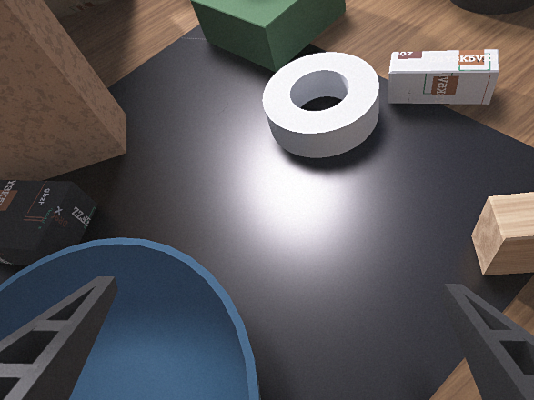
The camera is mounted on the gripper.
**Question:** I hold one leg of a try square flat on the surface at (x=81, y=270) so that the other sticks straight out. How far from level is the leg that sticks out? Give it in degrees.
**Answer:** 25 deg

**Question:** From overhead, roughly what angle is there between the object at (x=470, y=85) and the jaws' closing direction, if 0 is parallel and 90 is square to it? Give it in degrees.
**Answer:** 13 deg

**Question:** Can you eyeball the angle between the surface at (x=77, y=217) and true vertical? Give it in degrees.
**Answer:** 0 deg

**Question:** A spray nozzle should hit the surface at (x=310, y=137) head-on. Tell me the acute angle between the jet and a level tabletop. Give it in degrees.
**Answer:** 2 deg

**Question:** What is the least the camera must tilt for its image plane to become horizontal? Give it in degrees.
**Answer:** 37 deg

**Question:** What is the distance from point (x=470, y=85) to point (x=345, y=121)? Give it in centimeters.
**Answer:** 7 centimetres

